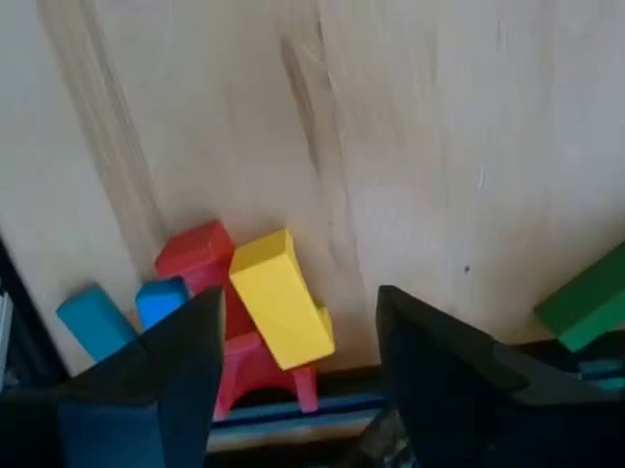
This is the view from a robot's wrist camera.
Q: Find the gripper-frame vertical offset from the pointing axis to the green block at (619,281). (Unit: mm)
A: 36 millimeters down
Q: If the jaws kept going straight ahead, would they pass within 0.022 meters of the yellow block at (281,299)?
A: no
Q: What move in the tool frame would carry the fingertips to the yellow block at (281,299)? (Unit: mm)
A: 3 millimeters to the left, 42 millimeters down, 74 millimeters forward
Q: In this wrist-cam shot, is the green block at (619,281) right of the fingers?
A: yes
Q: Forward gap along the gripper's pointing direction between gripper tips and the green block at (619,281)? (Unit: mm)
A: about 80 millimeters
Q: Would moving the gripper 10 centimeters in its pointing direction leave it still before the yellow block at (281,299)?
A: no
